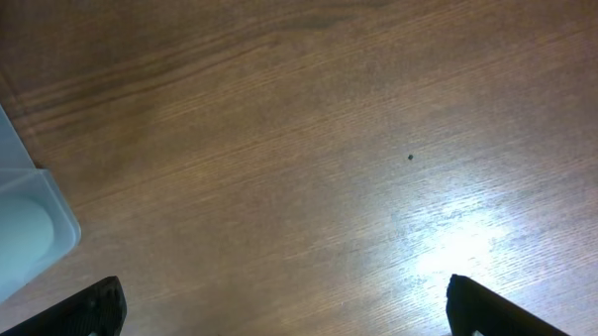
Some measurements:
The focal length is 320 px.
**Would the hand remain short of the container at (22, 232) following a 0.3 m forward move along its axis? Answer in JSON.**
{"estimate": false}

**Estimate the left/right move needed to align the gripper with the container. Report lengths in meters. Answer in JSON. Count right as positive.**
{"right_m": -0.22}

